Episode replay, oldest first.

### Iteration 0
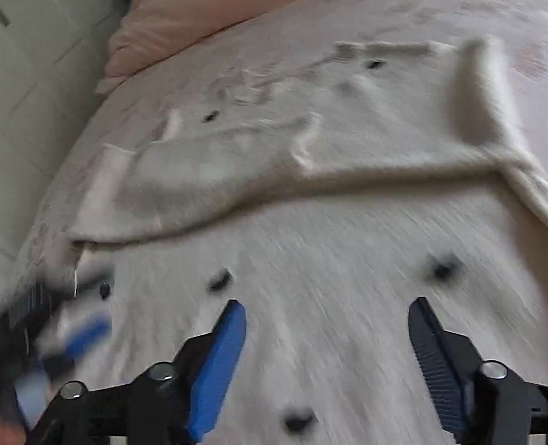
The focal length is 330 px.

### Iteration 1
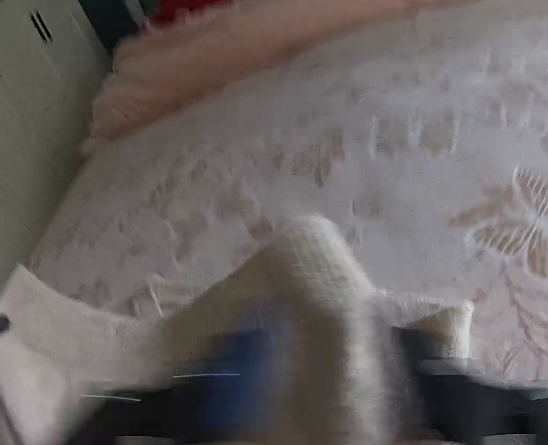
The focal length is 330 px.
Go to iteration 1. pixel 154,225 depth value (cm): 48.2
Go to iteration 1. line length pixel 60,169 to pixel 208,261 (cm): 150.1
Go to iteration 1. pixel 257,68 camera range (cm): 80.5
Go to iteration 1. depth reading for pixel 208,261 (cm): 37.2
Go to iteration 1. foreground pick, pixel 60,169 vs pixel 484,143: pixel 484,143
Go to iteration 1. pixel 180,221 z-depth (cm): 45.5
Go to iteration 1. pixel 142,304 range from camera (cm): 37.2
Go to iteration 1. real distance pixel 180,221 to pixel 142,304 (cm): 13.3
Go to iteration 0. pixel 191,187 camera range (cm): 34.6
